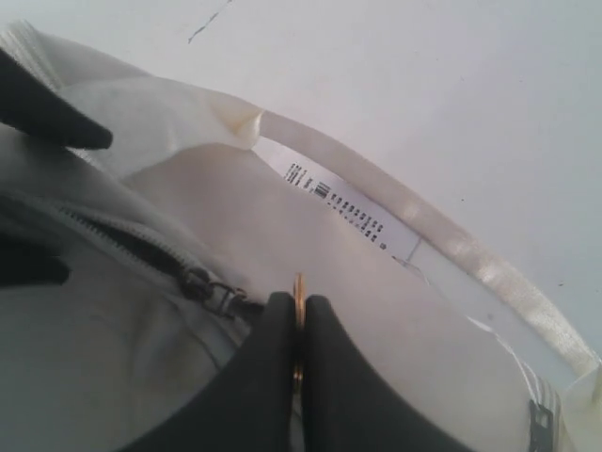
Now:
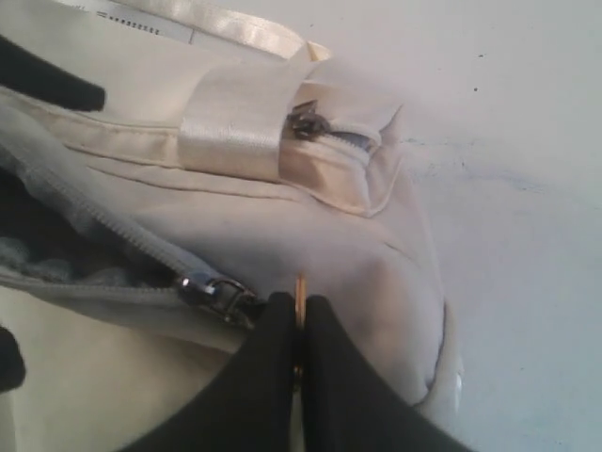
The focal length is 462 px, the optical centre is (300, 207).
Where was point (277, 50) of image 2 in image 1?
[516, 303]
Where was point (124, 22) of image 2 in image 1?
[347, 205]
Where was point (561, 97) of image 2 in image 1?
out of view
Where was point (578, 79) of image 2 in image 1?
out of view
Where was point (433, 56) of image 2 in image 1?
out of view
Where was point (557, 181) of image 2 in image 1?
out of view
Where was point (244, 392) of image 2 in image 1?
on the gripper
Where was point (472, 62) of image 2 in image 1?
out of view
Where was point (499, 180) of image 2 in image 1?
out of view
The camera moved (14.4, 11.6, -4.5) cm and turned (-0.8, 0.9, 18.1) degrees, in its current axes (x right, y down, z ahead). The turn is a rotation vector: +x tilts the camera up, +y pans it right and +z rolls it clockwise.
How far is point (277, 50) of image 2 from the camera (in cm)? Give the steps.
Same point in image 1: (516, 303)
Lens distortion: small
With the camera's turn undone = (516, 303) rotated by (0.8, -0.9, -18.1) degrees = (525, 226)
Shift in x = 525 − 277 = 248 px
Pixels from centre = 525 − 300 = 225 px
Depth = (focal length × move right − pixels from centre × move ahead) ÷ shift = (462 × 14.4 − 225 × (-4.5)) ÷ 248 = (6652.8 − (-1012.5)) ÷ 248 = 7665.3 ÷ 248 = 30.9 cm
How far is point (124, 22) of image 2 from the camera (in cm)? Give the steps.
Same point in image 1: (347, 205)
Lens distortion: small
With the camera's turn undone = (347, 205) rotated by (0.8, -0.9, -18.1) degrees = (336, 185)
Shift in x = 336 − 124 = 212 px
Pixels from centre = 336 − 300 = 36 px
Depth = (focal length × move right − pixels from centre × move ahead) ÷ shift = (462 × 14.4 − 36 × (-4.5)) ÷ 212 = (6652.8 − (-162)) ÷ 212 = 6814.8 ÷ 212 = 32.1 cm
